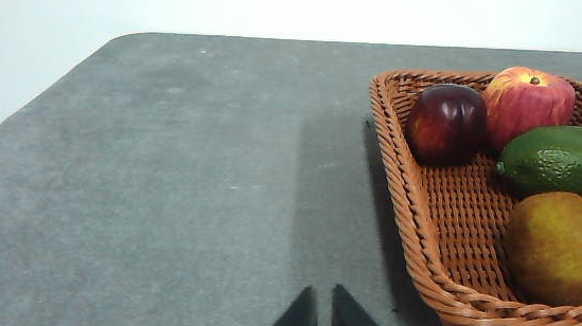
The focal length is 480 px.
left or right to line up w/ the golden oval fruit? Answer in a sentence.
To bring the tool in line with the golden oval fruit, nudge it right.
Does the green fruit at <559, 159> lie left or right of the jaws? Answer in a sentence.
Relative to the end effector, the green fruit at <559, 159> falls on the right.
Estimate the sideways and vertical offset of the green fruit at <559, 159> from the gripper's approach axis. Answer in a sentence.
To line the gripper up with the green fruit at <559, 159> in its own frame, it should move 6.2 inches right and 1.1 inches down.
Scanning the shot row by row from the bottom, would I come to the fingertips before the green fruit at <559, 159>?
Yes.
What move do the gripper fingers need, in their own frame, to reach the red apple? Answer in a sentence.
Getting the fingertips onto the red apple requires moving 6.0 inches right, 0.0 inches up and 10.2 inches forward.
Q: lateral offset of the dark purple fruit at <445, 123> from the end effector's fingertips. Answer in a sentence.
To line the gripper up with the dark purple fruit at <445, 123>, it needs to move 3.6 inches right.
